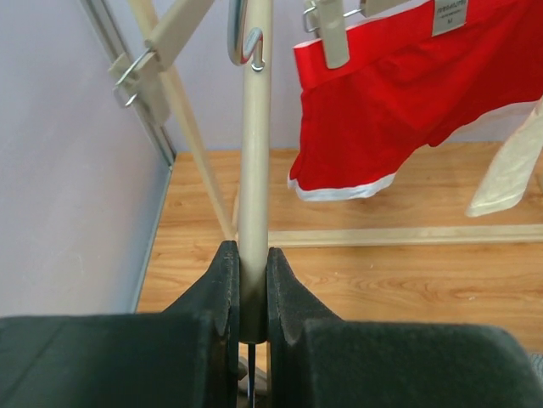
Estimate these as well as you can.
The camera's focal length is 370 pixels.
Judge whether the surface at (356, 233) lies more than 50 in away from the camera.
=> No
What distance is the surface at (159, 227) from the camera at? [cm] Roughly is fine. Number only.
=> 76
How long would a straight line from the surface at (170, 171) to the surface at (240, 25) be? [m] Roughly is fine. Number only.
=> 0.76
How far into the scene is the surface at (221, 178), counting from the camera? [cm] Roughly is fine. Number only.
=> 81
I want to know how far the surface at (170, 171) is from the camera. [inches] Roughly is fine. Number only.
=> 33
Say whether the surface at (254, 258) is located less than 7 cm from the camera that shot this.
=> No
